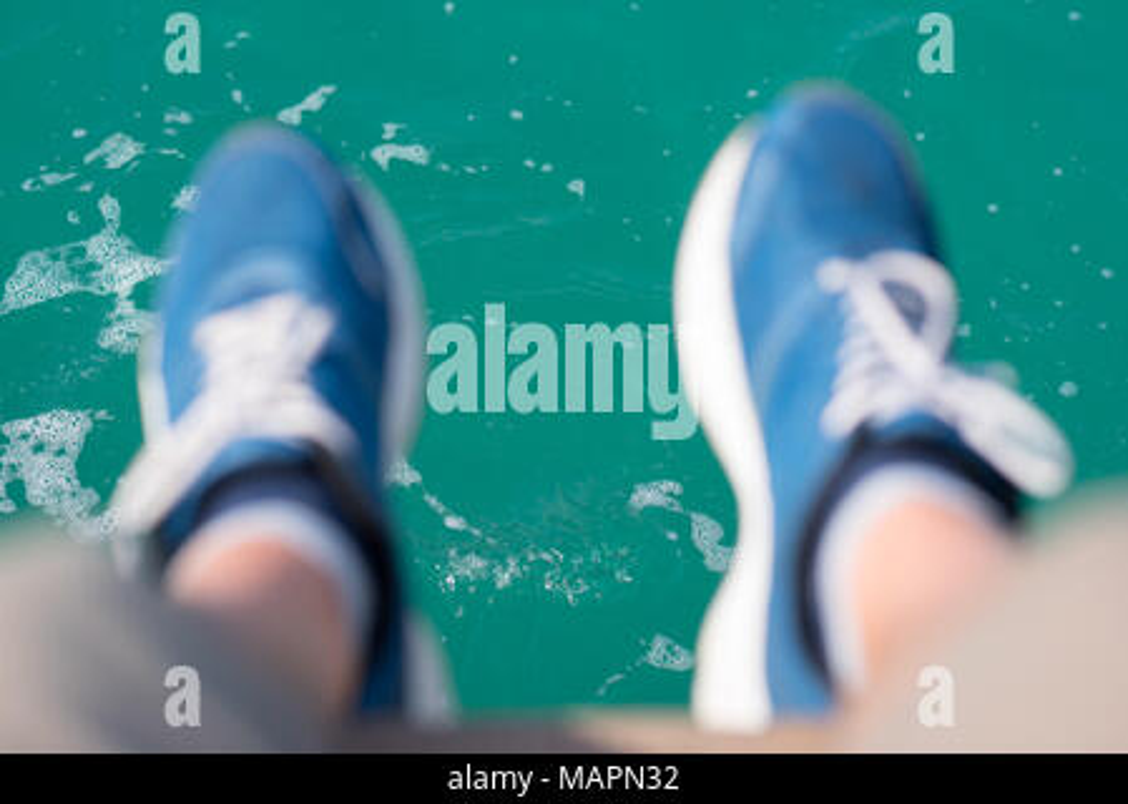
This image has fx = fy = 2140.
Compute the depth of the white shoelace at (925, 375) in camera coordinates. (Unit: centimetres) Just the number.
81.1
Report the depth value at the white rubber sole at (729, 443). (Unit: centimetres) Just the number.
88.8
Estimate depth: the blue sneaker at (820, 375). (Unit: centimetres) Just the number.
83.9
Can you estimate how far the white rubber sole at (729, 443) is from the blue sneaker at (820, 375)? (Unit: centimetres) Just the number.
6.5
